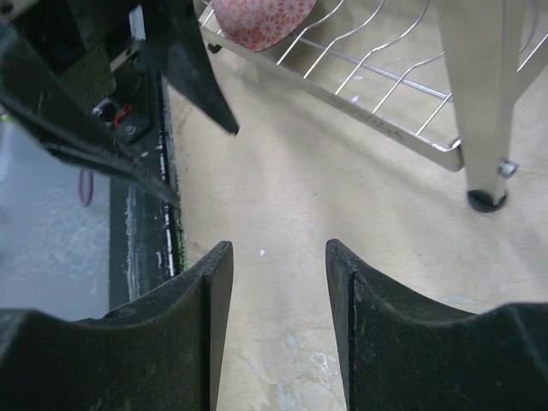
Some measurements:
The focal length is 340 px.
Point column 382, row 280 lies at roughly 9.7 centimetres from the camera.
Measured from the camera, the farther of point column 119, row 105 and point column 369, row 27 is point column 119, row 105.
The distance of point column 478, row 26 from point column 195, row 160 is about 35.5 centimetres.
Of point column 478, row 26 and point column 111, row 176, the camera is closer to point column 478, row 26.
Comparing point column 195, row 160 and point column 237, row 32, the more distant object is point column 195, row 160.
